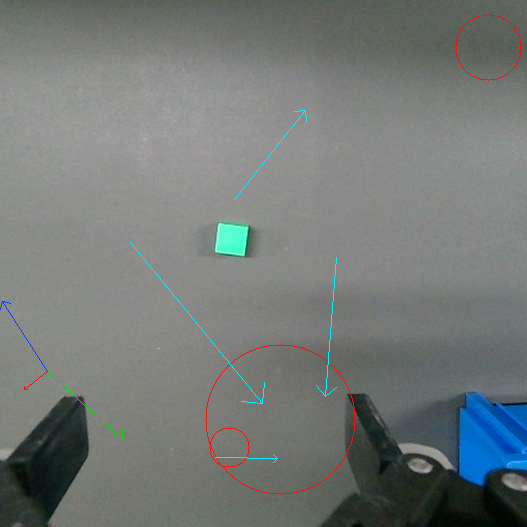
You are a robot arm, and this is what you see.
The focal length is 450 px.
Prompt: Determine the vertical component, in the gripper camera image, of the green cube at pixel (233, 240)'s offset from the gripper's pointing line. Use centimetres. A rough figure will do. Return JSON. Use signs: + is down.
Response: {"down_cm": -5}

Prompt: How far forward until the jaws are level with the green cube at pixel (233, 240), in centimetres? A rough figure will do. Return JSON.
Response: {"result_cm": 37}

